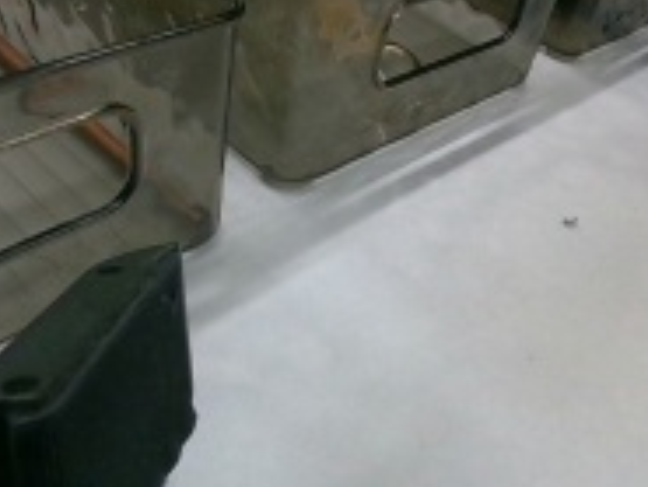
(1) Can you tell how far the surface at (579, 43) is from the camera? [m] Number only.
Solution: 0.358
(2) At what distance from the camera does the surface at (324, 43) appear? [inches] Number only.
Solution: 8.9
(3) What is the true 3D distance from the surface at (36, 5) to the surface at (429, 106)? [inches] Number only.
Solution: 5.6
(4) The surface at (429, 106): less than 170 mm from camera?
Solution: no
